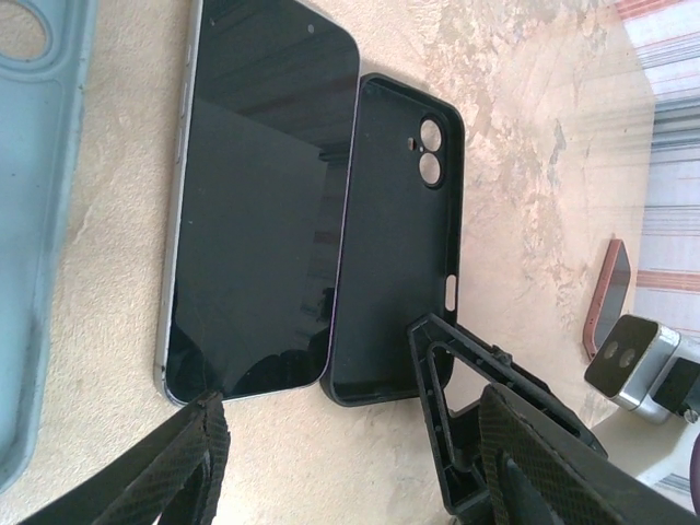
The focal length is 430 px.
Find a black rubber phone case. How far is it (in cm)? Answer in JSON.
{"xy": [399, 257], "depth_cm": 22.0}
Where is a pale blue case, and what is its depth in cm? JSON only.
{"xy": [42, 86], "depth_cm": 10.8}
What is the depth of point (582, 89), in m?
0.41
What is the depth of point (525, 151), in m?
0.33
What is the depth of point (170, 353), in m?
0.13
